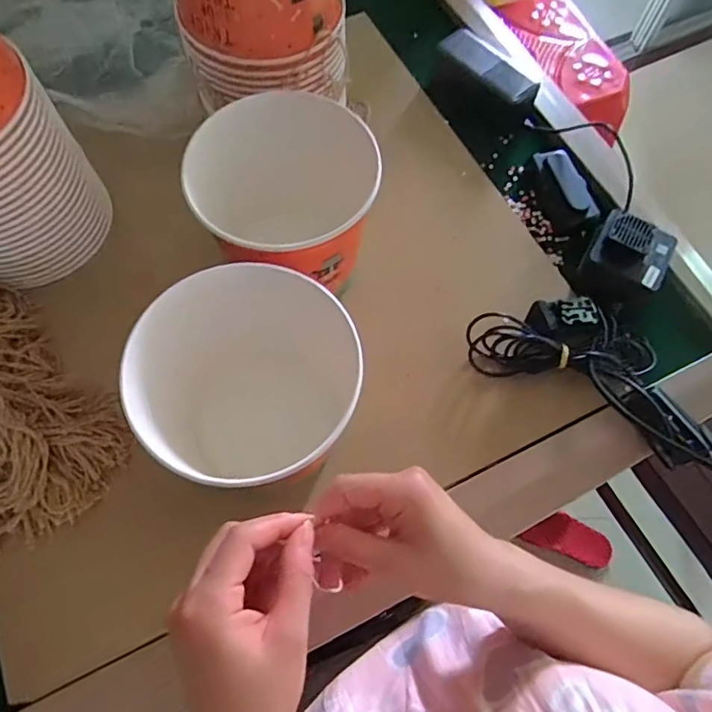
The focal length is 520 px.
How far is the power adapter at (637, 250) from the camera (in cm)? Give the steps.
Opposite edges: (598, 233), (668, 268)
Actual size ≈ 7.8 cm
Size in pixels = sqrt((668 - 598)^2 + (268 - 233)^2) = 78 px
Distance = focal length * actual size / size in pixels = 520 * 7.8 / 78 = 52.0 cm
